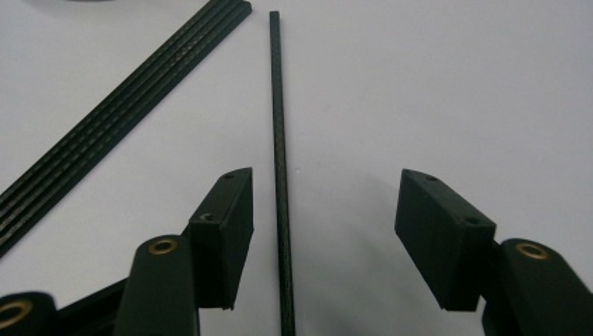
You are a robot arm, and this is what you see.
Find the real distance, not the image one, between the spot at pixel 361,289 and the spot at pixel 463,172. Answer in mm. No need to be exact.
About 70 millimeters.
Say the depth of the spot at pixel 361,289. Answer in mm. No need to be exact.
About 114 millimeters.
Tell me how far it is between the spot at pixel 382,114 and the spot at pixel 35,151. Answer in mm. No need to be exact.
About 170 millimeters.
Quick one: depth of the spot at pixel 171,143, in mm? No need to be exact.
About 146 millimeters.
